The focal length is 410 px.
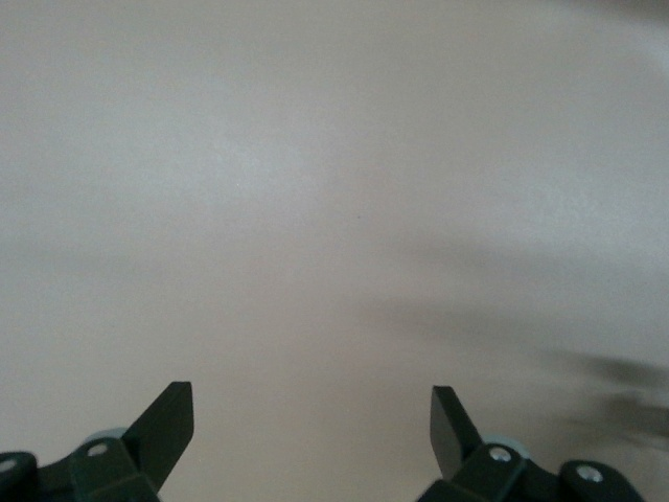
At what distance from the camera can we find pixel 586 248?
531 mm

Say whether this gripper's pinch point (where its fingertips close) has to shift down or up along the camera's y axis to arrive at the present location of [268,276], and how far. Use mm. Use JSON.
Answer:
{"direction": "up", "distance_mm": 34}

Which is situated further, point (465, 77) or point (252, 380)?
point (252, 380)

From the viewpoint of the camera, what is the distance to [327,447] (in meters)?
0.574

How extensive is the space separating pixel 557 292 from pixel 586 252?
0.064 m

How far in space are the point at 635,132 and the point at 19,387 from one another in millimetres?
914

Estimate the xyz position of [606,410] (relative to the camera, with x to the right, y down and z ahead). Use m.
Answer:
(0.369, 0.213, 0.551)

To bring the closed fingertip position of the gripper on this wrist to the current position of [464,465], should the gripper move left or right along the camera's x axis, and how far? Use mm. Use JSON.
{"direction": "right", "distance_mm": 43}

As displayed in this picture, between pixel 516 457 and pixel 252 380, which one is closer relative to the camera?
pixel 516 457

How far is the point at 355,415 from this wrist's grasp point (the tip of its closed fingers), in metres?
0.436

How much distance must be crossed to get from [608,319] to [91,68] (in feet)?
2.516

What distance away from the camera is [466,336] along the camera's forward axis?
21.63 inches

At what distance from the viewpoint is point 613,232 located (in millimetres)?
527

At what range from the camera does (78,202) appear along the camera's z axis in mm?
552

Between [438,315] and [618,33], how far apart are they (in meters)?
0.418

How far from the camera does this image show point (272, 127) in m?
0.531

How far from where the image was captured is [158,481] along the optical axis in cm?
12.1

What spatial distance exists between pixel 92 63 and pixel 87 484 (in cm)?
59.8

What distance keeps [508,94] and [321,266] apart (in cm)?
32.8

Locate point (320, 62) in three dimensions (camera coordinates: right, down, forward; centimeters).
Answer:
(-2.2, -24.9, 52.0)

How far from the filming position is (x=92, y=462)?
101 millimetres

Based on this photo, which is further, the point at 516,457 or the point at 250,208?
the point at 250,208

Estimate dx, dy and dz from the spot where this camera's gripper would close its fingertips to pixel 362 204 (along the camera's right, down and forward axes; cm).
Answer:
(4.3, -13.0, 37.3)

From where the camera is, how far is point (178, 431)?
0.139m

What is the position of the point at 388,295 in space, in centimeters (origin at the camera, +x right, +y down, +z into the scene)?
(6.8, 5.4, 54.8)
